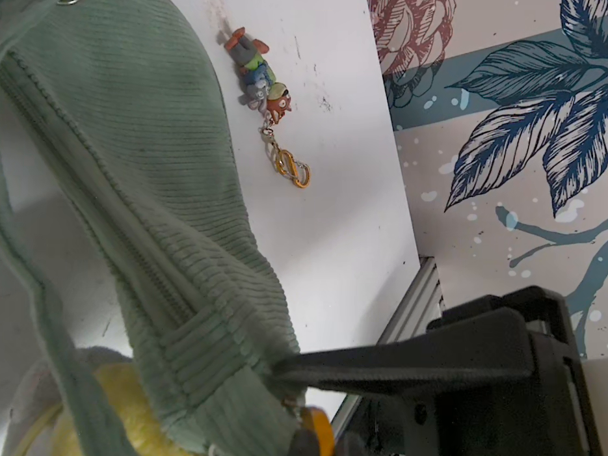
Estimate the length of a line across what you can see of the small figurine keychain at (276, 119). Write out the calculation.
Real size ≈ 14.9 cm
Endpoints: (239, 27), (303, 187)
Size in pixels = sqrt((303 - 239)^2 + (187 - 27)^2) = 172 px
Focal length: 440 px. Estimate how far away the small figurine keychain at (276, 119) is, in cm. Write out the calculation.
Depth = focal length * real size / size in pixels = 440 * 14.9 / 172 = 38.1 cm
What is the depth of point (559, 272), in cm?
69.0
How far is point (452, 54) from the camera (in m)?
0.665
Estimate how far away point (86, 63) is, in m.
0.211
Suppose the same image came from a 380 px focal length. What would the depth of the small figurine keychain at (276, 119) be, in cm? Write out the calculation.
Depth = focal length * real size / size in pixels = 380 * 14.9 / 172 = 32.9 cm
